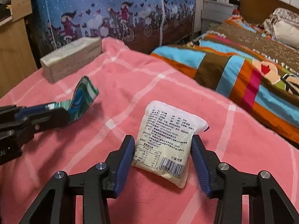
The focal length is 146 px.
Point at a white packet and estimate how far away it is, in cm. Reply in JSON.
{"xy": [168, 139], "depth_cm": 11.2}
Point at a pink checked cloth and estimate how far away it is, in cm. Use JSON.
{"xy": [161, 89], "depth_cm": 18.1}
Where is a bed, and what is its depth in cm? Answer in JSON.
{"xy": [268, 75], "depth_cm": 37.2}
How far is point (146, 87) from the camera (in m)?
0.18
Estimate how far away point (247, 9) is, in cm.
148.8
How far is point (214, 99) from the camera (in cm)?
17.4
